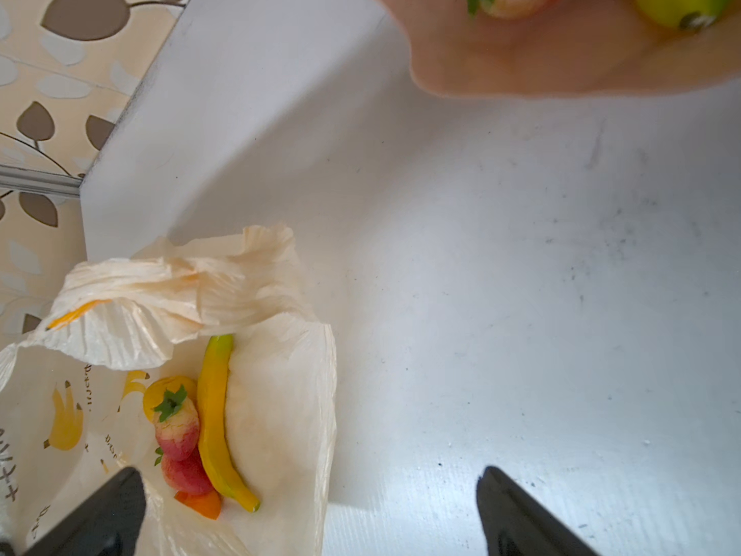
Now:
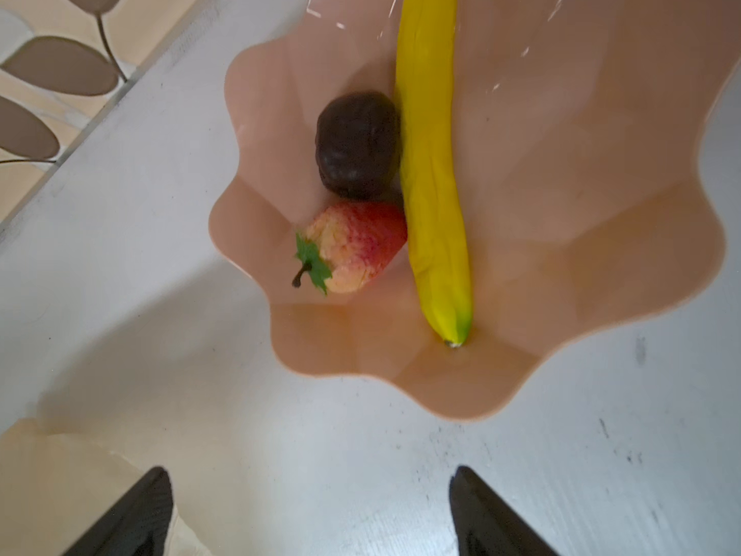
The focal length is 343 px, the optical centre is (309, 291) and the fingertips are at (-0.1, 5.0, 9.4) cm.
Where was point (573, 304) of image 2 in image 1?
out of view
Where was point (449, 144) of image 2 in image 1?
out of view
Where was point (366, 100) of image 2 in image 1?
out of view
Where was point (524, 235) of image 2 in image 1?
out of view
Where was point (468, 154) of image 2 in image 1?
out of view
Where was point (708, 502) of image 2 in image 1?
out of view
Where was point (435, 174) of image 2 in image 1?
out of view
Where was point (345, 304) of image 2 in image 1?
[508, 43]
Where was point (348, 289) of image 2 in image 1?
[517, 12]
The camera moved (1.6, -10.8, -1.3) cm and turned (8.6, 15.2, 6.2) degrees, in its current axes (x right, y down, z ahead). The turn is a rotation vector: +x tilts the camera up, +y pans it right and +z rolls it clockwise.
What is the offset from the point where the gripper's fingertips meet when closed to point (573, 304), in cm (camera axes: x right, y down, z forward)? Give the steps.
Same point in image 1: out of view, so can't triangulate
Estimated depth: about 15.7 cm
Right of the camera = (x - centre x) * depth / focal length = (573 - 309) * 15.7 / 343 = 12.1 cm
Down from the camera = (y - centre y) * depth / focal length = (304 - 291) * 15.7 / 343 = 0.6 cm
Offset = (right, down, depth) - fingertips = (12.1, 0.6, 15.7) - (-0.1, 5.0, 9.4) = (12.2, -4.4, 6.3) cm
Is that point where the fingertips would close? no
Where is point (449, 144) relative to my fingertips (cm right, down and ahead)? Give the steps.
Same point in image 1: out of view, so can't triangulate
Estimated depth: about 20.0 cm
Right of the camera: about 8.1 cm
Down from the camera: about -8.0 cm
Offset = (right, down, depth) - fingertips = (8.1, -8.0, 20.0) - (-0.1, 5.0, 9.4) = (8.2, -13.0, 10.6) cm
Is that point where the fingertips would close? no
